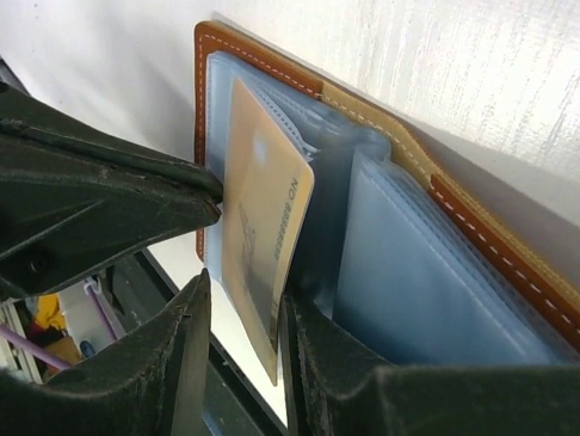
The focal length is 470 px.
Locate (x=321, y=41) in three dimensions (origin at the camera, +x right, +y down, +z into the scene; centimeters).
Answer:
(0.8, -4.4, 11.8)

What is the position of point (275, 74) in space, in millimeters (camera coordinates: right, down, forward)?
(-4, -41, 133)

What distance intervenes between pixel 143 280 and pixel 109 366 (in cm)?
26.9

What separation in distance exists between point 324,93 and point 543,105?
54 millimetres

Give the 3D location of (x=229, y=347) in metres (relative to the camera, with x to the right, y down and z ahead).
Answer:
(-0.031, 0.065, 0.236)

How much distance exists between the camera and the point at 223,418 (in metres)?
0.285

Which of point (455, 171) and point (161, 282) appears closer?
point (455, 171)

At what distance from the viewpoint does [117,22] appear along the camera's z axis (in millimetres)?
218

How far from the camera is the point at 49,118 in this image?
145 millimetres

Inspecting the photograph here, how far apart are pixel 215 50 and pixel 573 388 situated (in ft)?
0.461

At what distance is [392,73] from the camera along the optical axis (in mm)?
104

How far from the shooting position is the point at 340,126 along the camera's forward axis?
11.5cm

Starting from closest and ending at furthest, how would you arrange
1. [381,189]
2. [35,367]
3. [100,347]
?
[381,189] < [100,347] < [35,367]

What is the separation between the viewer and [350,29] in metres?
0.110

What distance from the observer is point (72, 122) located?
0.486 feet

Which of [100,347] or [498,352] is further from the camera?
[100,347]

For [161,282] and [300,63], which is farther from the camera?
[161,282]

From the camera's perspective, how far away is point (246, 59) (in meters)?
0.141

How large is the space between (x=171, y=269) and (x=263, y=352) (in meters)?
0.127

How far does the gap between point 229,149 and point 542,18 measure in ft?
0.327

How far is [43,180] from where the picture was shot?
0.447 ft

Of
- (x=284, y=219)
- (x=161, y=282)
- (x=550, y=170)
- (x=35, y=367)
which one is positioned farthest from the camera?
(x=35, y=367)

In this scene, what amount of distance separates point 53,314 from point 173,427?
2653 mm
